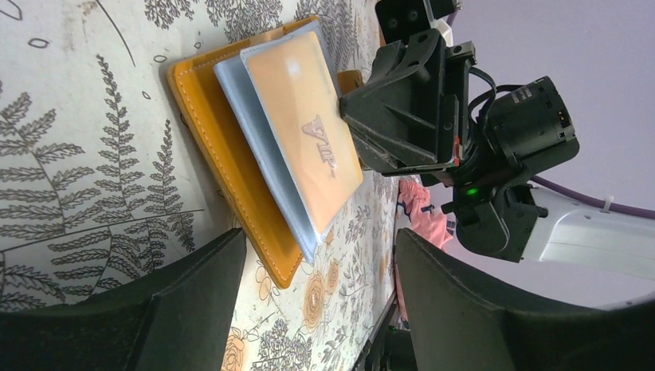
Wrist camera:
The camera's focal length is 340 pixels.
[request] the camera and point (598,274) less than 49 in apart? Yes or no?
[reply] yes
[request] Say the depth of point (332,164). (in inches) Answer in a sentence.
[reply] From where the picture was taken, point (332,164) is about 6.8 in away.
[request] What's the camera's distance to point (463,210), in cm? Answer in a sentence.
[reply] Along the camera's viewing axis, point (463,210) is 31.0 cm out.
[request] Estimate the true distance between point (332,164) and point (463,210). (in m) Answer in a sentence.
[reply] The real-world distance between point (332,164) and point (463,210) is approximately 0.186 m.
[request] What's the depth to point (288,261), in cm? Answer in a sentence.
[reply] Point (288,261) sits 16.5 cm from the camera.
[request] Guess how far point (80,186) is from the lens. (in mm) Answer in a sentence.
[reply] The camera sees point (80,186) at a depth of 91 mm.
